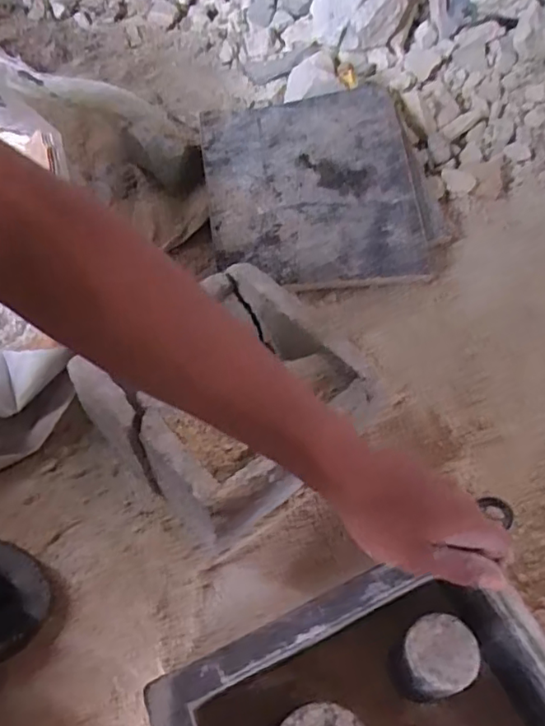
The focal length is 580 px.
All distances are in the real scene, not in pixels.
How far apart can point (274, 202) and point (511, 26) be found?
0.49 meters

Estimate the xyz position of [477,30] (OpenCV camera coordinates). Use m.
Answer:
(0.305, -0.496, 0.861)

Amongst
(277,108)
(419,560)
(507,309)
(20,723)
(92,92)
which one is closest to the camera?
(419,560)

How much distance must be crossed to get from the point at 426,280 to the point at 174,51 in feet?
2.00

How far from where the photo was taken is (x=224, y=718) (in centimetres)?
39.0

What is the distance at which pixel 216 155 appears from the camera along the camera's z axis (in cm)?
70.6

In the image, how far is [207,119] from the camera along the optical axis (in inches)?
28.77

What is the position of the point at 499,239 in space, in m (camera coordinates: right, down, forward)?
(0.290, -0.158, 0.739)

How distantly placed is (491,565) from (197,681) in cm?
19.9

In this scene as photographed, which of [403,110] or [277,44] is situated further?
[277,44]

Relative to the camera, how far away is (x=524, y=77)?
84.3cm

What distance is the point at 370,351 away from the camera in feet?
2.08

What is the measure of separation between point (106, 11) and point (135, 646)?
3.282ft

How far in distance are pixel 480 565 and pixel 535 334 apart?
349 millimetres

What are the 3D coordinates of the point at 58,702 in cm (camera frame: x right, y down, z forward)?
(-16.3, 25.8, 44.0)

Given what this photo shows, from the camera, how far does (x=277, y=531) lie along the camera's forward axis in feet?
1.69

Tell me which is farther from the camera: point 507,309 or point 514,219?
point 514,219

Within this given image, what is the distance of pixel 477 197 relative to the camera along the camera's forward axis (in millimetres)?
766

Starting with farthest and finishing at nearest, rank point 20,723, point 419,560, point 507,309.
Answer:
point 507,309 > point 20,723 > point 419,560

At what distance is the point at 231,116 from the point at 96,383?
0.42m

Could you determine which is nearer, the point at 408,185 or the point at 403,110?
the point at 408,185

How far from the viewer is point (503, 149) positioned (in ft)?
2.63

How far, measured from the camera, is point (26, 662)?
45.1 cm
